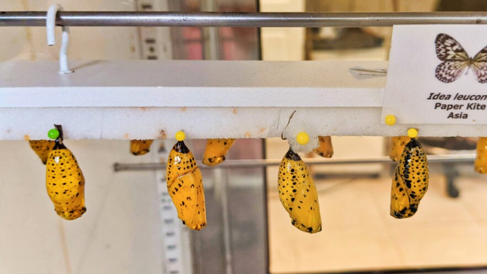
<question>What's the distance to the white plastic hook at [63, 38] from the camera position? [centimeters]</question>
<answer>about 22.8 centimeters</answer>
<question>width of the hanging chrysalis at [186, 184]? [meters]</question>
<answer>about 0.012 meters</answer>
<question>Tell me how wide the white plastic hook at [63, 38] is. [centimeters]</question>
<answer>about 0.7 centimeters</answer>
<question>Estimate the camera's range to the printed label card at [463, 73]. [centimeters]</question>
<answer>about 21.6 centimeters</answer>
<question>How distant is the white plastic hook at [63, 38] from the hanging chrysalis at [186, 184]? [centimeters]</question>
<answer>about 6.2 centimeters</answer>
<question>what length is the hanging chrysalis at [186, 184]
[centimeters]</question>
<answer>about 3.1 centimeters</answer>
